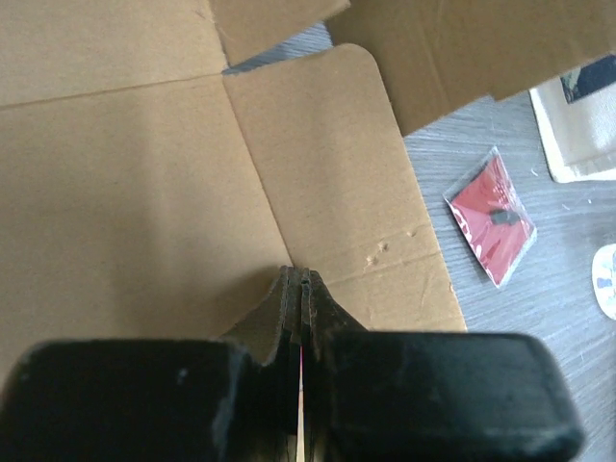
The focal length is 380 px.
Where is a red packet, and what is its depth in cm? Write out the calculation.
Pixel: (493, 218)
Opposite edges: (470, 172), (516, 265)
Span in pixels = √((516 − 470)² + (265 − 172)²) = 104 px
Real span ≈ 6.6 cm
Depth = focal length × real span / span in pixels = 380 × 6.6 / 104 = 24.1 cm
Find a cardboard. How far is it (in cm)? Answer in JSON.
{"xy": [164, 180], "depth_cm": 13.4}
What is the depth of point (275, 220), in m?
0.154
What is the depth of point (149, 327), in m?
0.125
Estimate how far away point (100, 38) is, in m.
0.130
